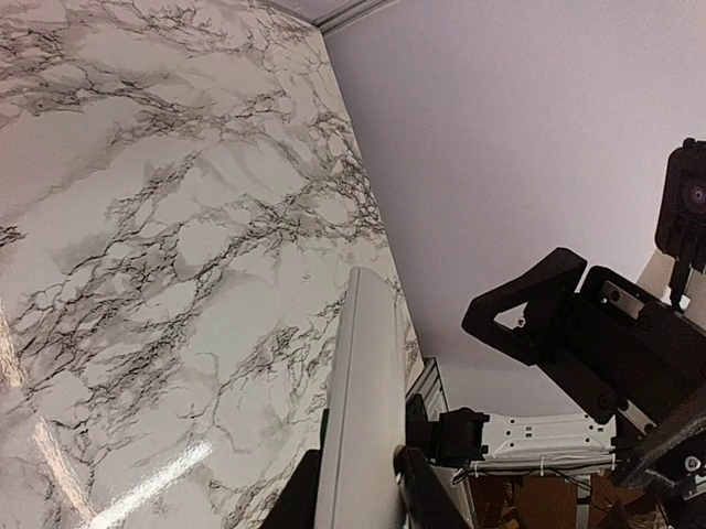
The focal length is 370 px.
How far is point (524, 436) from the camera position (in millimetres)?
451

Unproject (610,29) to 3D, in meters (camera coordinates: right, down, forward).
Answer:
(0.421, -0.408, 0.434)

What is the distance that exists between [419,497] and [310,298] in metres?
0.401

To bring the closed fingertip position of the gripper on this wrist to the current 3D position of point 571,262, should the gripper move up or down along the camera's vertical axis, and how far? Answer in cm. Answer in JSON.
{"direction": "up", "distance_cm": 5.8}

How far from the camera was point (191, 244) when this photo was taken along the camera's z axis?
326 mm

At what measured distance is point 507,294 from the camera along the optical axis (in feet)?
0.494

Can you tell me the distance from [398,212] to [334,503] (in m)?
0.664

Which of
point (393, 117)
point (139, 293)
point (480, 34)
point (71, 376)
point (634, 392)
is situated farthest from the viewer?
point (393, 117)

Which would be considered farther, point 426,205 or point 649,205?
point 426,205

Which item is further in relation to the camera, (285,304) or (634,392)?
(285,304)

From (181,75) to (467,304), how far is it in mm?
600

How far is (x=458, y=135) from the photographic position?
615 mm

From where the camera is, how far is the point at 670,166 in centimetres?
12.0

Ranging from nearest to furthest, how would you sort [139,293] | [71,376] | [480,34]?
[71,376] < [139,293] < [480,34]

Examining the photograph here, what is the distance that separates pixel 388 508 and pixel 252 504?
32.7cm

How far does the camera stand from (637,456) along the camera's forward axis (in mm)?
80

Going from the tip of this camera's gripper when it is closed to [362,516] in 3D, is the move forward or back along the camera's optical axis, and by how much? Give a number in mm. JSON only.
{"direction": "back", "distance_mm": 31}

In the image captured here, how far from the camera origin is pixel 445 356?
738 millimetres

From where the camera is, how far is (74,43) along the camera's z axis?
8.92 inches

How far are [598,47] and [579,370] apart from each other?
0.587 m

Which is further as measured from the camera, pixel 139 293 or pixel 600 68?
pixel 600 68

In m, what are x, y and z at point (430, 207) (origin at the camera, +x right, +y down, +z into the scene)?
(0.131, -0.119, 0.673)

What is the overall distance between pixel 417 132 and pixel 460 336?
15.76 inches

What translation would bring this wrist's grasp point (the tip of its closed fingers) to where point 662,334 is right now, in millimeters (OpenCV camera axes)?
(138, -24, 37)

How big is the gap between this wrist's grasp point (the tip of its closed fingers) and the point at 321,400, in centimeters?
36.5

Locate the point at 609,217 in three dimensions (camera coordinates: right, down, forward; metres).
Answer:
(0.421, -0.092, 0.528)

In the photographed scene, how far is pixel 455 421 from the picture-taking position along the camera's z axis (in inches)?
19.77
